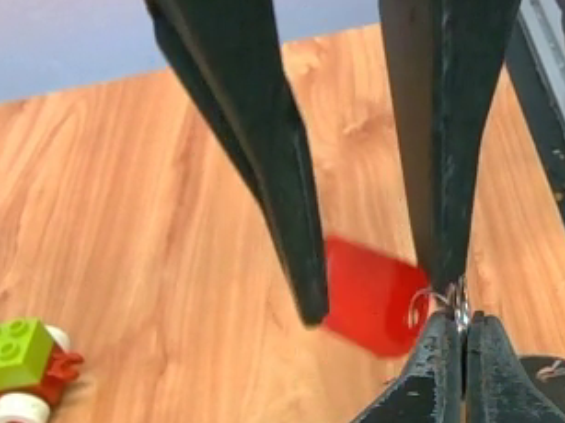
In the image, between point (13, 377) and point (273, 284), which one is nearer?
point (13, 377)

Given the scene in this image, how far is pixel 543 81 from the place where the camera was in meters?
0.603

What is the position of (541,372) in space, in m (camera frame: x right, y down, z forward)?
(0.133, 0.084, 0.394)

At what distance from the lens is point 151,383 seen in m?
0.479

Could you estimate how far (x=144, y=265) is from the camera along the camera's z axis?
0.561 metres

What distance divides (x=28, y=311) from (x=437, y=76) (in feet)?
1.525

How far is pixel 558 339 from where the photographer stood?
1.344ft

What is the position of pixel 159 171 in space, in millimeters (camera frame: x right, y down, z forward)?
(-88, -29, 640)

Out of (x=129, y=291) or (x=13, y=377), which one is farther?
(x=129, y=291)

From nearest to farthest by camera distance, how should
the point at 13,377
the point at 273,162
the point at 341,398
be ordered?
the point at 273,162 < the point at 341,398 < the point at 13,377

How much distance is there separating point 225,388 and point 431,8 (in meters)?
0.351

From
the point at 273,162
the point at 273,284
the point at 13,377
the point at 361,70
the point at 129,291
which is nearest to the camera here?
the point at 273,162

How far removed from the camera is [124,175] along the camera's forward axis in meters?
0.647

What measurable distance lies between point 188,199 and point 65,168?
0.129m

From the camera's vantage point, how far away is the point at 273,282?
20.15 inches

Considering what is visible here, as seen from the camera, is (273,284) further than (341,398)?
Yes

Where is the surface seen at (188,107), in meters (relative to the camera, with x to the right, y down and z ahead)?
(-0.073, -0.086, 0.699)

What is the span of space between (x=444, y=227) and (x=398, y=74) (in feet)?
0.126

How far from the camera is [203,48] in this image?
0.437ft

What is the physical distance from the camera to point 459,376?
0.108 m

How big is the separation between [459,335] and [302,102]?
1.772 feet

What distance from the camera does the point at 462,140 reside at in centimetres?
14.8

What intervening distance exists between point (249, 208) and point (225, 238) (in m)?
0.031
